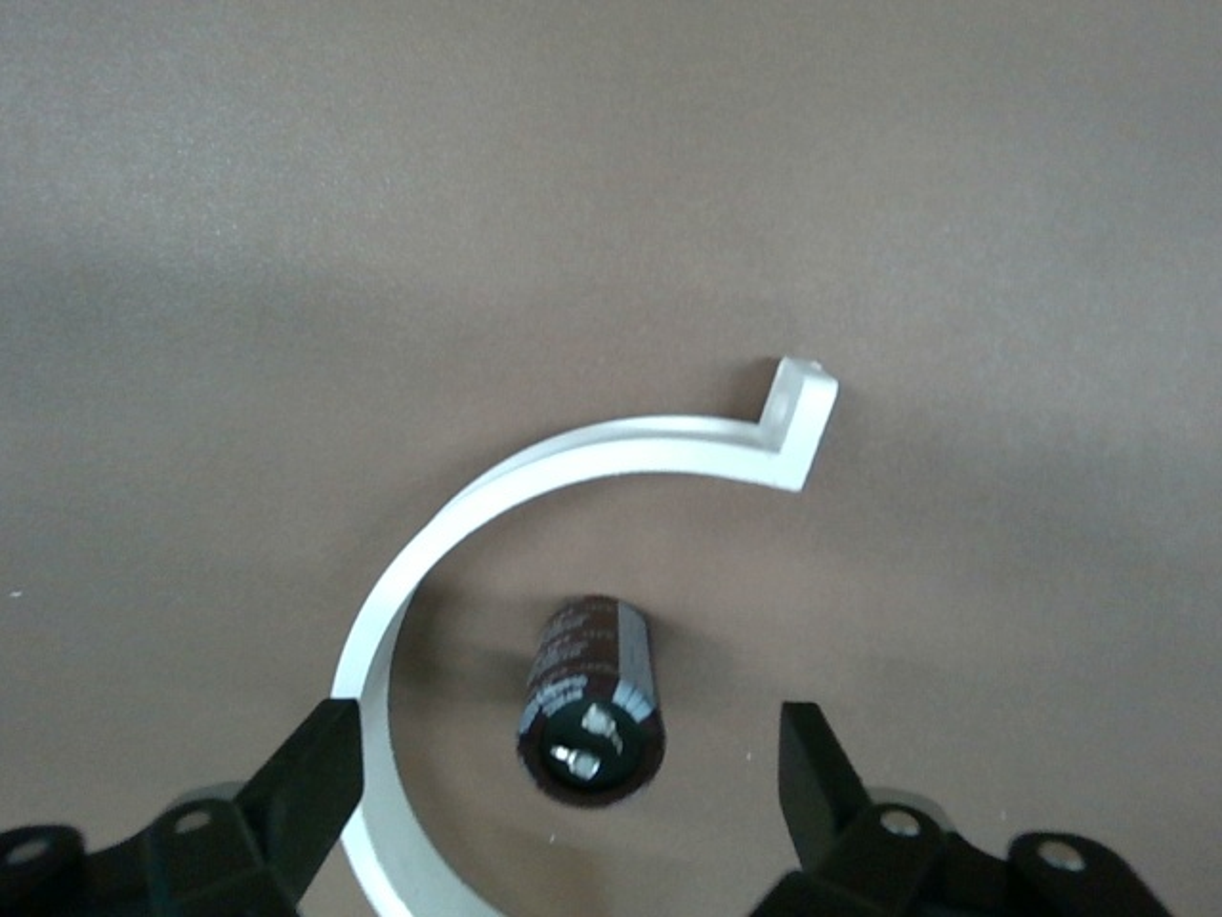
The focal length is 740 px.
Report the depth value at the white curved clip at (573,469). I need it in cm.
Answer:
It's about 15.3 centimeters away.
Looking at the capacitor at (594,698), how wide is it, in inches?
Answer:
Just about 1.0 inches.
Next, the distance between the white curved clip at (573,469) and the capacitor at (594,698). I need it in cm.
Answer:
Close to 4.6 centimeters.
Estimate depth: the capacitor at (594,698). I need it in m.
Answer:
Maybe 0.140 meters.
